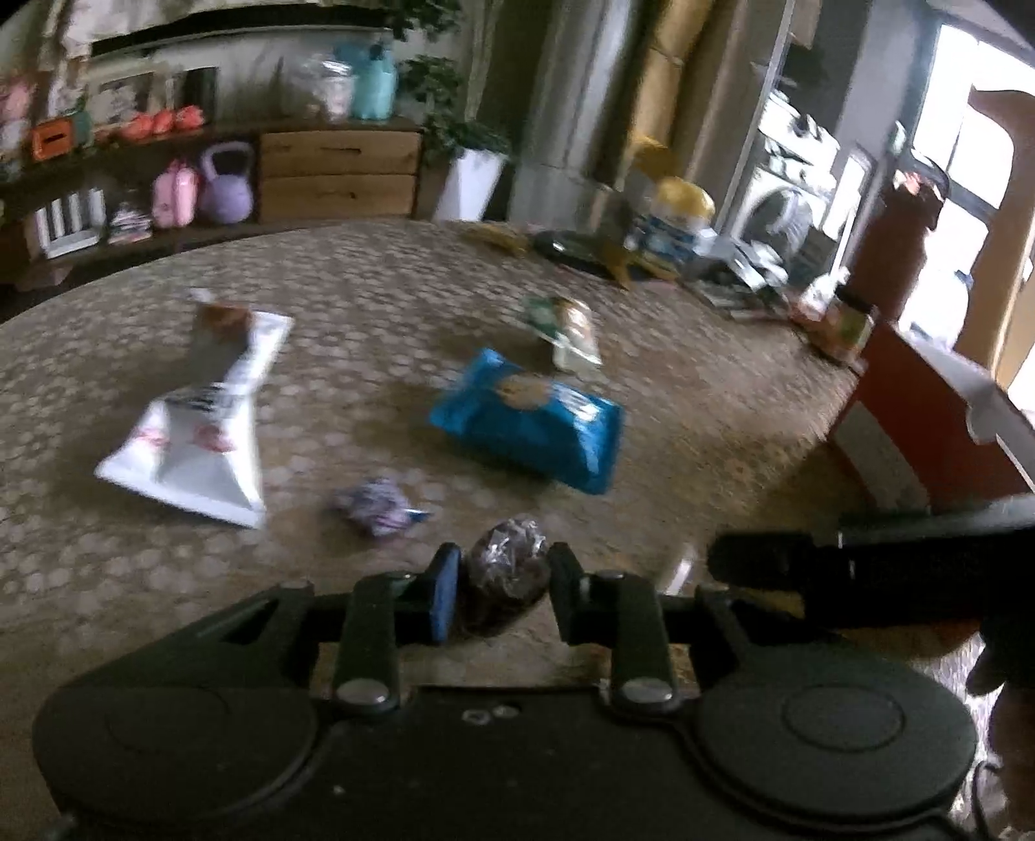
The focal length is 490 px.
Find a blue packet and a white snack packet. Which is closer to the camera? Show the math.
Blue packet: pixel (566, 433), depth ≈ 22.1 cm
White snack packet: pixel (192, 453), depth ≈ 17.0 cm
Comparison: 17.0 < 22.1
Answer: white snack packet
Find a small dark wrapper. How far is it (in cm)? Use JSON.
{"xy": [504, 576], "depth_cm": 13.6}
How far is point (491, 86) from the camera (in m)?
1.35
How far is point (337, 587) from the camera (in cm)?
17.0
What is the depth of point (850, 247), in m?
2.06
